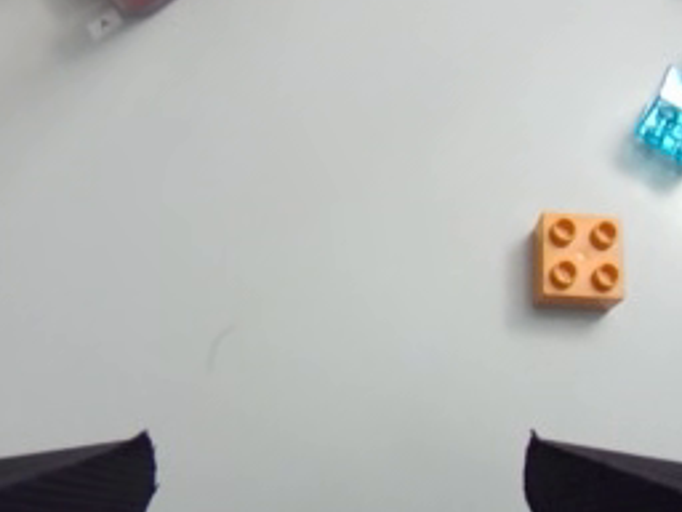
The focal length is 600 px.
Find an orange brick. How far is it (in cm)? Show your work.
Position in the image: (582, 262)
Endpoints: (578, 214), (578, 308)
Size in pixels = 308 - 214 = 94 px
Actual size ~ 3.4 cm
Depth = focal length * actual size / size in pixels = 600 * 3.4 / 94 = 21.7 cm
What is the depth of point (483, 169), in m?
0.24
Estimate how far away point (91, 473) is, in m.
0.08
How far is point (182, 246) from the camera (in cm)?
24.7
